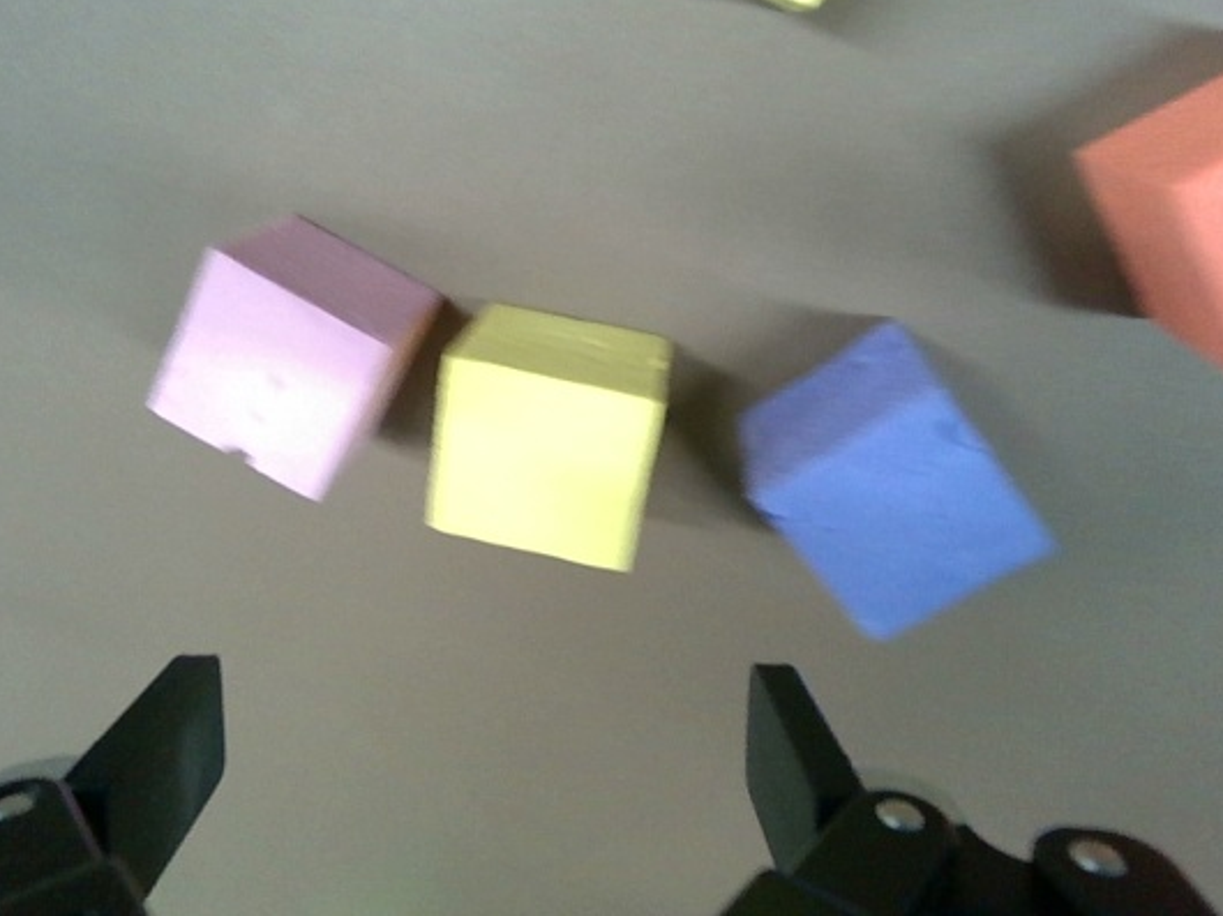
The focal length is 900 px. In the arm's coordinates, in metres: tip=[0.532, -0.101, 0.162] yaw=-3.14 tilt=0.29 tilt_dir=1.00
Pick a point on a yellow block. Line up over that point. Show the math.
Yellow block: at (548, 430)
Going straight down, the gripper lands at: (566, 462)
Offset right in the picture ≈ -0.005 m
Offset up in the picture ≈ 0.011 m
Picture right, in the arm's axes = (cos(yaw), sin(yaw)) = (cos(-3.14), sin(-3.14)) = (-1.000, -0.002)
Picture up, in the arm's axes = (-sin(yaw), cos(yaw)) = (0.002, -1.000)
Move = offset right × picture right + offset up × picture up = -0.005 × (-1.000, -0.002) + 0.011 × (0.002, -1.000) = (0.005, -0.011) m
Goal = tip + move = (0.532, -0.101) + (0.005, -0.011) = (0.537, -0.112) m
Length of the move = √(0.005² + (-0.011)²) = 0.012 m
Lined up before the move (within 0.02 m)? 0.012 < 0.02, so yes
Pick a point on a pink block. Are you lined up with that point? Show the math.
Pink block: at (296, 338)
Going straight down, the gripper lands at: (566, 462)
Offset right in the picture ≈ -0.082 m
Offset up in the picture ≈ 0.036 m
Picture right, in the arm's axes = (cos(yaw), sin(yaw)) = (cos(-3.14), sin(-3.14)) = (-1.000, -0.002)
Picture up, in the arm's axes = (-sin(yaw), cos(yaw)) = (0.002, -1.000)
Move = offset right × picture right + offset up × picture up = -0.082 × (-1.000, -0.002) + 0.036 × (0.002, -1.000) = (0.082, -0.036) m
Goal = tip + move = (0.532, -0.101) + (0.082, -0.036) = (0.614, -0.137) m
Length of the move = √(0.082² + (-0.036)²) = 0.090 m
Lined up (within 0.02 m)? 0.090 ≥ 0.02, so no
